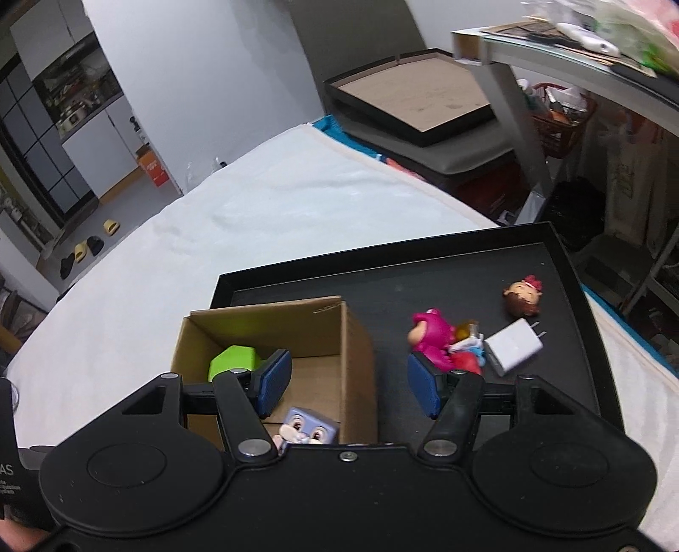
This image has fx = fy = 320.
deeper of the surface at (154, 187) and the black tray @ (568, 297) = The surface at (154, 187)
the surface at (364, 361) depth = 0.249m
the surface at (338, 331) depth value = 0.277m
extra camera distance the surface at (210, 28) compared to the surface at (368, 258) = 0.690m
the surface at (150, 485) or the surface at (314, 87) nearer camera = The surface at (150, 485)
